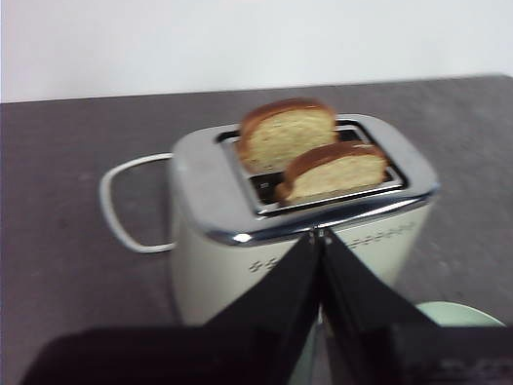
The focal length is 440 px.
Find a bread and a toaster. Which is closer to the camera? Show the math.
Bread: at (336, 168), depth ≈ 38.0 cm
Toaster: at (232, 231), depth ≈ 34.2 cm
Compare the depths: 34.2 < 38.0
Closer to the camera: toaster
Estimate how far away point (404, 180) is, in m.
0.43
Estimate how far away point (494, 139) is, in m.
0.89
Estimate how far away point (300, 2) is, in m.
0.80
